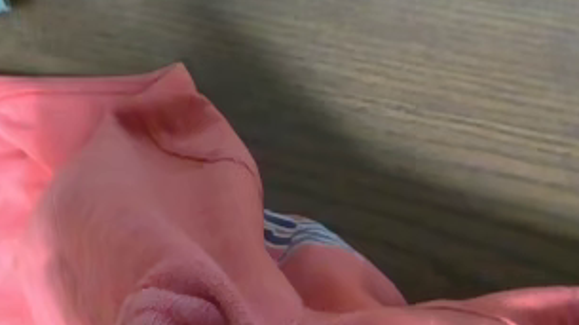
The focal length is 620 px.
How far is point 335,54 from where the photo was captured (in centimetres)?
34.4

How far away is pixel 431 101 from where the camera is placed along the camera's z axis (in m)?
0.35

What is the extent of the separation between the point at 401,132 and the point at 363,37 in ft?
0.19

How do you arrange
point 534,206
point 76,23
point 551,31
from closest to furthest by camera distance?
point 76,23 → point 534,206 → point 551,31

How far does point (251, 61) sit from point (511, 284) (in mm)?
183

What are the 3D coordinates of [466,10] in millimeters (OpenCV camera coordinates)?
(104, -91, 376)

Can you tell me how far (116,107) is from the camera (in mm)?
285

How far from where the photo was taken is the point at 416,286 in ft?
1.07

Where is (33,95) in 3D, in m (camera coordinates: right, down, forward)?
(-0.121, -0.031, 0.282)

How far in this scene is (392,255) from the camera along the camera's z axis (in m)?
0.33

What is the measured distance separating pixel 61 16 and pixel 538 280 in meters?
0.29

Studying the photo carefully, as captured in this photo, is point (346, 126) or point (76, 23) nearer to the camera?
point (76, 23)

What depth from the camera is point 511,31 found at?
0.38m

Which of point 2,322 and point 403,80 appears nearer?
point 2,322

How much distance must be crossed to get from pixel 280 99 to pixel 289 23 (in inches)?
1.78

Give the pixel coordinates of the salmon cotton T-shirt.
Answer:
(118, 253)

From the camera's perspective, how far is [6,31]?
0.29 metres

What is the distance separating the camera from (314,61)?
13.36 inches
